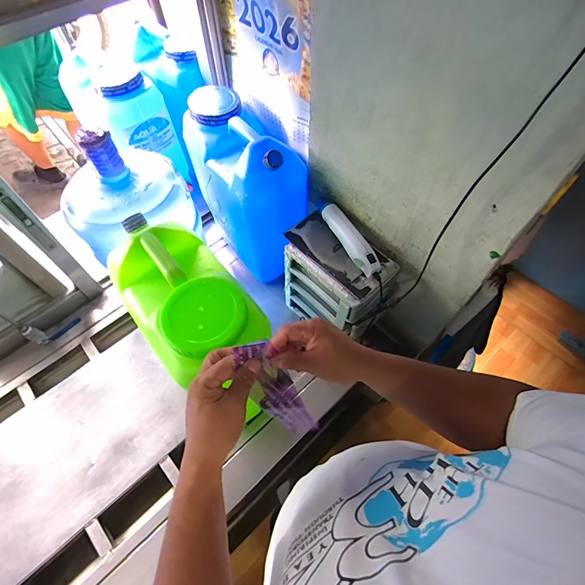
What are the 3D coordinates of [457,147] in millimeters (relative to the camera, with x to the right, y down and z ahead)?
(238, -209, 491)

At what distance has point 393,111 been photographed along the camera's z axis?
534 mm

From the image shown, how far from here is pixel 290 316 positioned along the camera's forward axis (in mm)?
999

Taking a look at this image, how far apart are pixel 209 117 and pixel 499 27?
23.65 inches

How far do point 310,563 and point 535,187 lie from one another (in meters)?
0.510

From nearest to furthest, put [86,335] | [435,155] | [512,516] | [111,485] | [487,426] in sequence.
[512,516] → [487,426] → [435,155] → [111,485] → [86,335]

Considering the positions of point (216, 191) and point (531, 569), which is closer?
point (531, 569)

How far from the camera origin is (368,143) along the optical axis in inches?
24.10

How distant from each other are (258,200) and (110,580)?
2.769 feet

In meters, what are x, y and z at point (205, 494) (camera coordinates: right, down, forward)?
(-0.088, 0.203, 0.342)

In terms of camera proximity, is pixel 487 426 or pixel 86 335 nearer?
pixel 487 426

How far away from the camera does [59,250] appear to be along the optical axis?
87.9cm

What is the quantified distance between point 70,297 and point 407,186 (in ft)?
3.124

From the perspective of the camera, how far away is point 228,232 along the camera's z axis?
3.103 feet

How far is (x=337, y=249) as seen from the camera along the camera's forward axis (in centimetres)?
76.2

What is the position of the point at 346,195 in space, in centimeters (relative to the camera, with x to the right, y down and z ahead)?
(11.8, -21.3, 74.4)

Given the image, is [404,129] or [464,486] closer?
[464,486]

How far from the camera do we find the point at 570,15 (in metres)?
0.332

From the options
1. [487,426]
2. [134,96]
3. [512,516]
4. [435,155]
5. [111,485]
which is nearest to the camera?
[512,516]

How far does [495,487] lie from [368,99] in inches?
21.76

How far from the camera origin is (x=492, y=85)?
431 mm

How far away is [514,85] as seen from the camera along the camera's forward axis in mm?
414

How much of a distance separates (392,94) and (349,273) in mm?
340
